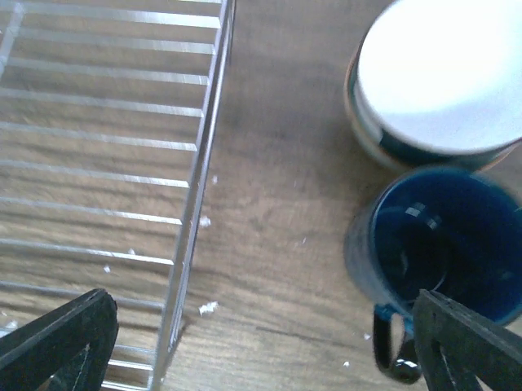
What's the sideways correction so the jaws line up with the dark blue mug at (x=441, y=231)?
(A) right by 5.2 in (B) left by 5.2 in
A

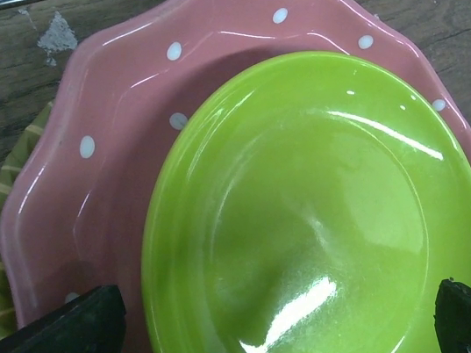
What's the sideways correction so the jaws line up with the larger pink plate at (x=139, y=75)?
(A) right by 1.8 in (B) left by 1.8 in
B

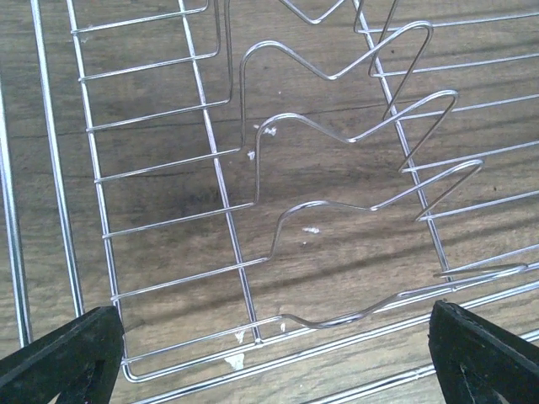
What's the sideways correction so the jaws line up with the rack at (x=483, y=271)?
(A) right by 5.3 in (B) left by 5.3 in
A

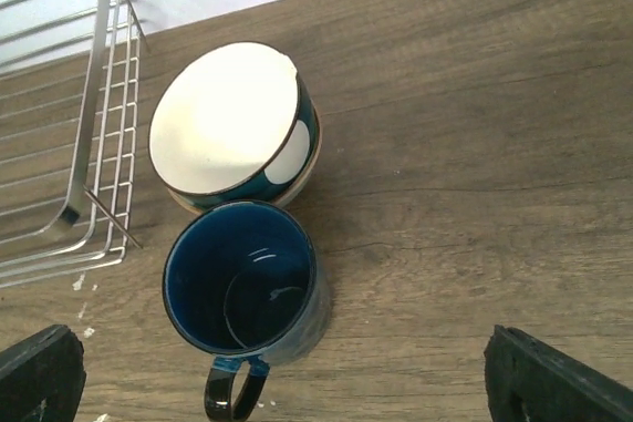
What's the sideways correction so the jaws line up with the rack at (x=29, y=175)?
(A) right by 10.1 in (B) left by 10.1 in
B

